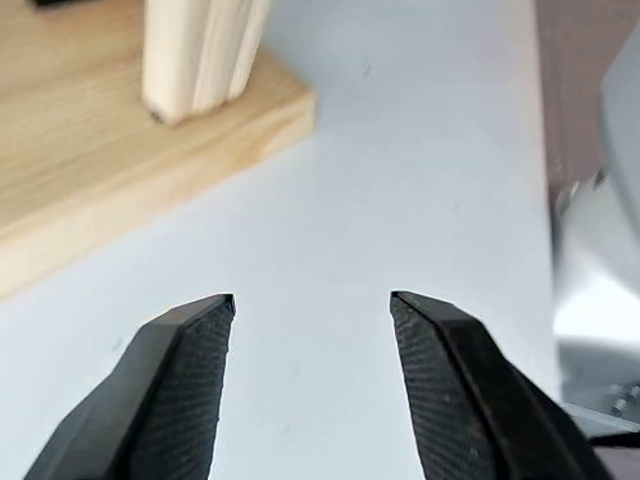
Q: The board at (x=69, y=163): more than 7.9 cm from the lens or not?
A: Yes.
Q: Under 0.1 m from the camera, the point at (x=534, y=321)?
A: No.
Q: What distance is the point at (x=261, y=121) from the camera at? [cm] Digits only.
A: 19.1
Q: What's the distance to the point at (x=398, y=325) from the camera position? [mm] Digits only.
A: 94
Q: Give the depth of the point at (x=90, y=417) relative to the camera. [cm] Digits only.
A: 5.4
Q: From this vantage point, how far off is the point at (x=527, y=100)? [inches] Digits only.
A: 10.8
